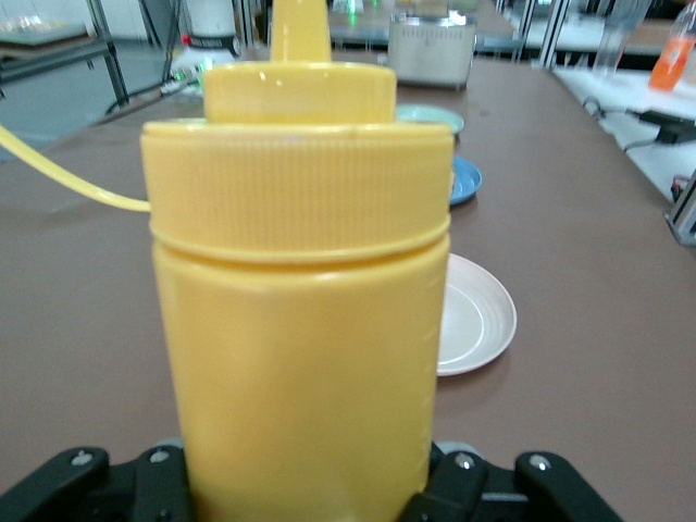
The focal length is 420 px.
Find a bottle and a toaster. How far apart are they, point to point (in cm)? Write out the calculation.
Bottle: pixel (300, 201), depth ≈ 6.8 cm
Toaster: pixel (431, 48), depth ≈ 119.3 cm
Gap in the image plane ≈ 64.7 cm
Depth gap = 119.3 - 6.8 = 112.5 cm
Total distance = √(gap in the image plane² + depth gap²) = √(64.7² + 112.5²) = 129.8 cm
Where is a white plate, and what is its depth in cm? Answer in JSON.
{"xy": [480, 315], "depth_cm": 46.6}
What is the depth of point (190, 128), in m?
0.067
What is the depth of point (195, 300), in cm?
7.0
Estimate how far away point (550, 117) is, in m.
1.064
